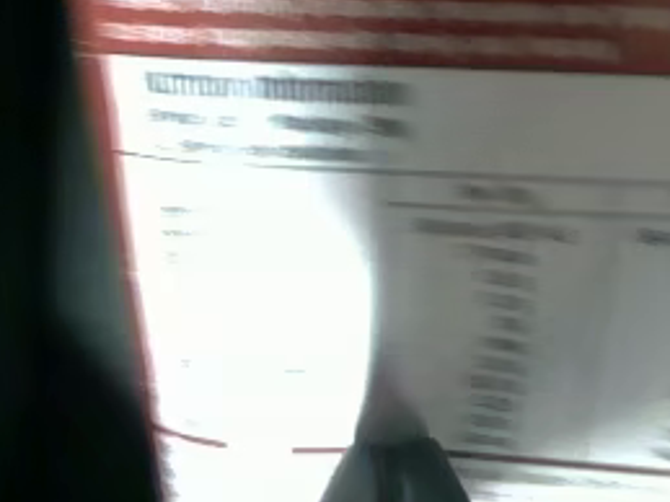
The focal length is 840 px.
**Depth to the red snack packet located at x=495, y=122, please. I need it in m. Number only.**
0.079

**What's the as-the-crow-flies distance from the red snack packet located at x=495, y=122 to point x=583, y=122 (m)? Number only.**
0.008

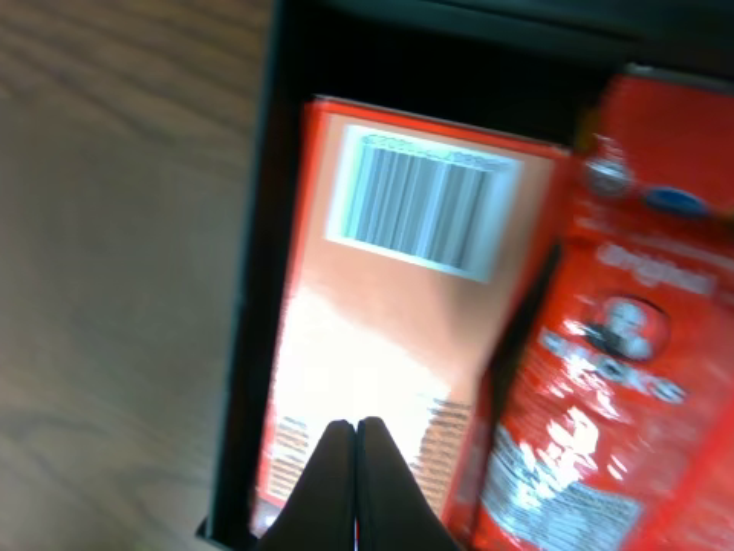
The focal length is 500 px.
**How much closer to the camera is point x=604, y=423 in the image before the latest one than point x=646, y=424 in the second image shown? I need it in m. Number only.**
0.034

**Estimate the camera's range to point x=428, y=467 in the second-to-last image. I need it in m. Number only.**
0.087

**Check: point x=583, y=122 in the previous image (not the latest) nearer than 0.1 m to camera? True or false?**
True

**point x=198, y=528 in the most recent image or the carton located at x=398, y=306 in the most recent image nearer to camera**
carton located at x=398, y=306 in the most recent image

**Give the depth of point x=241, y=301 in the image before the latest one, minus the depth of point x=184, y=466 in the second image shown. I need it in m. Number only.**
-0.188

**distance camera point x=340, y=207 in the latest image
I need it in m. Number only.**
0.126

